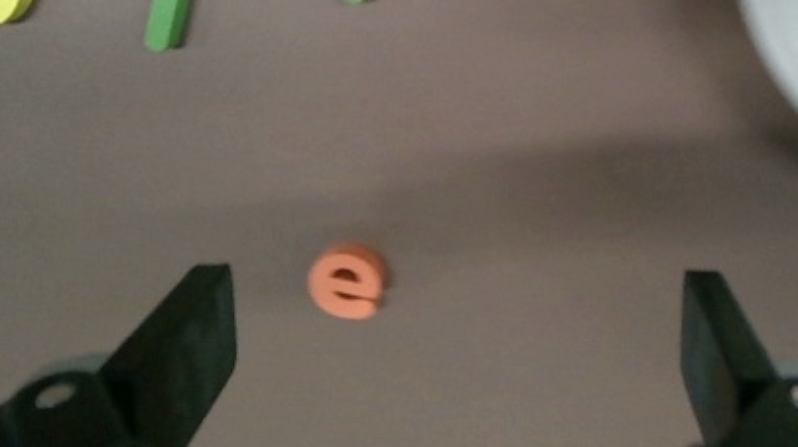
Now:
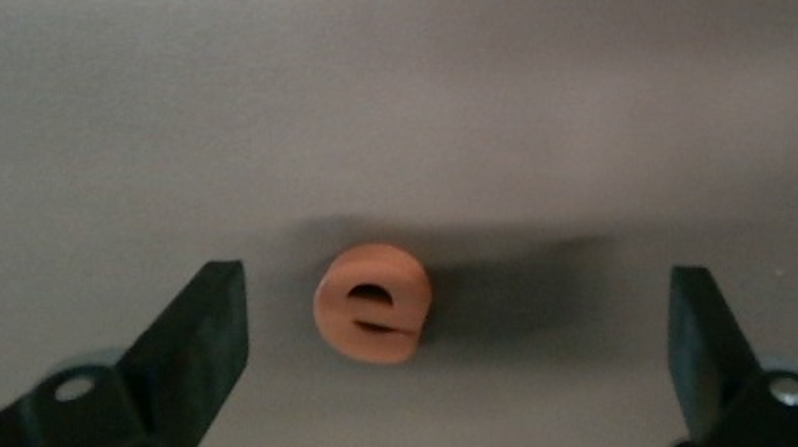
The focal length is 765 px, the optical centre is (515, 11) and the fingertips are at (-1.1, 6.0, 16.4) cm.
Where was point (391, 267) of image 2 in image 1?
[358, 258]
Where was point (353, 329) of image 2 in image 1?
[334, 297]
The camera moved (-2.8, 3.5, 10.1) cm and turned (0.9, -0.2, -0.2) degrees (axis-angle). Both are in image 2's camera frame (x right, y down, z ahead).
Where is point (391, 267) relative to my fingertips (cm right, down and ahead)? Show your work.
Same point in image 1: (358, 258)
Lens distortion: small
With the camera's turn undone = (358, 258) rotated by (-0.9, 0.2, 0.2) degrees = (359, 271)
Shift in x = 359 − 391 = -32 px
Pixels from centre = 359 − 515 = -156 px
Depth = (focal length × move right − pixels from centre × move ahead) / shift = (765 × (-2.8) − (-156) × 10.1) / (-32) = (-2142 − (-1575.6)) / (-32) = -566.4 / (-32) = 17.7 cm
Right of the camera = (x − centre x) × depth / focal length = (391 − 515) × 17.7 / 765 = -2.9 cm
Down from the camera = (y − centre y) × depth / focal length = (267 − 11) × 17.7 / 765 = 5.9 cm
From the fingertips = (right, down, depth) − fingertips = (-2.9, 5.9, 17.7) − (-1.1, 6.0, 16.4) = (-1.8, -0.1, 1.3) cm
Between the fingers? maybe
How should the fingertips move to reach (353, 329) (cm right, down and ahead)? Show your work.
Same point in image 1: (334, 297)
Lens distortion: small
With the camera's turn undone = (334, 297) rotated by (-0.9, 0.2, 0.2) degrees = (335, 310)
Shift in y = 310 − 329 = -19 px
Pixels from centre = 310 − 11 = 299 px
Depth = (focal length × move down − pixels from centre × move ahead) / shift = (765 × 3.5 − 299 × 10.1) / (-19) = (2677.5 − 3019.9) / (-19) = -342.4 / (-19) = 18.0 cm
Right of the camera = (x − centre x) × depth / focal length = (353 − 515) × 18.0 / 765 = -3.8 cm
Down from the camera = (y − centre y) × depth / focal length = (329 − 11) × 18.0 / 765 = 7.5 cm
From the fingertips = (right, down, depth) − fingertips = (-3.8, 7.5, 18.0) − (-1.1, 6.0, 16.4) = (-2.7, 1.5, 1.6) cm
Between the fingers? maybe
